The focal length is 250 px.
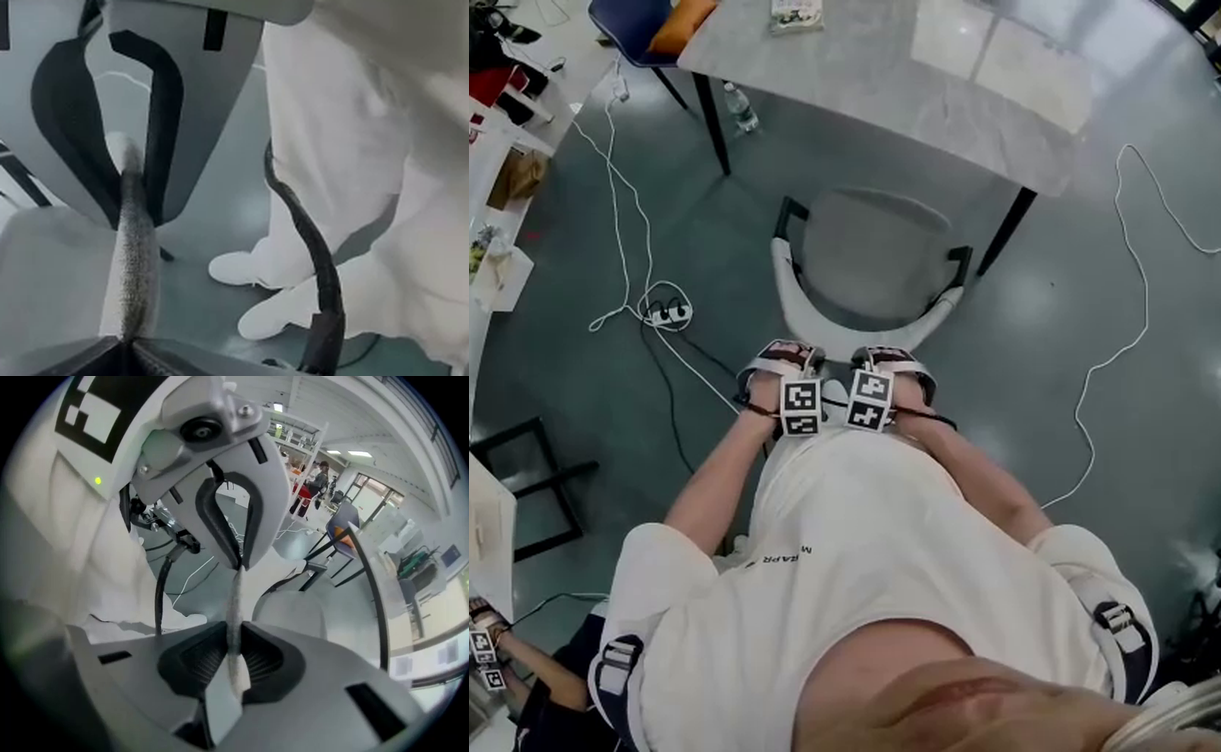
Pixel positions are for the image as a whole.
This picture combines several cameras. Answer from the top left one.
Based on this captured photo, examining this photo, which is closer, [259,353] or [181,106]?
[181,106]

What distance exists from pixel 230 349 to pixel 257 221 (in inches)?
18.55

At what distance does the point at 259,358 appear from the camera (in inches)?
30.76

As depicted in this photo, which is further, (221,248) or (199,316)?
(221,248)

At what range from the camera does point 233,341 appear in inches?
31.50

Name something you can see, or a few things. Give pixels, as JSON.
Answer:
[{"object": "grey seat", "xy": [27, 277]}]

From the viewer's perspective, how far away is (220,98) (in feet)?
0.260

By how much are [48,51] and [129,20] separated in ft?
0.080

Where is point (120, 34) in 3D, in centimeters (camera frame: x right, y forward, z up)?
(-2.8, 6.2, 4.5)

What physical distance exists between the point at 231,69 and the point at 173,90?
19 mm

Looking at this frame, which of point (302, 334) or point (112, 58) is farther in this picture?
point (112, 58)

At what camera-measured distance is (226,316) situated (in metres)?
0.839

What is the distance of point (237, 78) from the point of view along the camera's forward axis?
0.078m

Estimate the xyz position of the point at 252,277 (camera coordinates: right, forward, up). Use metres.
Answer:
(0.068, 0.833, -0.285)

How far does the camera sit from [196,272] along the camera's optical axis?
89.8 cm

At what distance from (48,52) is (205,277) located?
914 mm

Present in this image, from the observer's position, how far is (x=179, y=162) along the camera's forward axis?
0.087 metres

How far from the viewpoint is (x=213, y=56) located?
0.238 ft
